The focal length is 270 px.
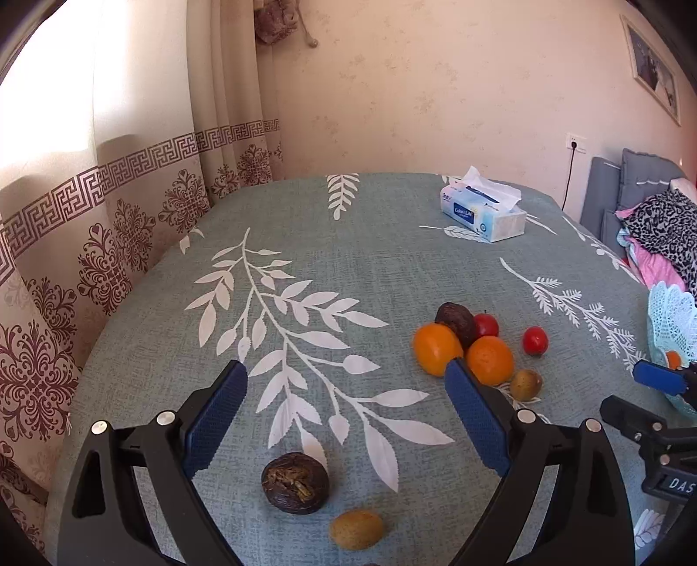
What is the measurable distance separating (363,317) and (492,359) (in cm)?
12.2

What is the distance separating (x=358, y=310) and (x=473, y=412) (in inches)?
7.10

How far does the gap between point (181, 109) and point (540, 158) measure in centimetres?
146.8

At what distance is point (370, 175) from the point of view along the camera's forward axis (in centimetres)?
50.7

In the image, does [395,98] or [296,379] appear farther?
[395,98]

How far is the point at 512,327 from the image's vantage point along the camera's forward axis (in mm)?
225

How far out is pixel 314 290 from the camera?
0.922 feet

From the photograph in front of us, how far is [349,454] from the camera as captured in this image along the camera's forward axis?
15.0 cm

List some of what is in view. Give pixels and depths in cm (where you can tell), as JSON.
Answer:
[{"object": "small kiwi", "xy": [356, 529]}, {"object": "dark passion fruit", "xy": [295, 482], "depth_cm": 11.5}]

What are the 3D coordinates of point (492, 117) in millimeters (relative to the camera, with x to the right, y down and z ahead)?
(660, -765, 893)

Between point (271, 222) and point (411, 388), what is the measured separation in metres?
0.340

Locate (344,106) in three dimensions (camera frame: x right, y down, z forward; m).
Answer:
(-0.004, -0.735, 0.915)

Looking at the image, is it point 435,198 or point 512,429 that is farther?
point 435,198

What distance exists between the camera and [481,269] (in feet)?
0.973

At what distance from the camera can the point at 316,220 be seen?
41.5 centimetres

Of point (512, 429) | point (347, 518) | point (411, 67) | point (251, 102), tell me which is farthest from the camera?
point (411, 67)

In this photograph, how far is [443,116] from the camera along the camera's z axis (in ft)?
3.020

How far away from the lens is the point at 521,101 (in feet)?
2.691
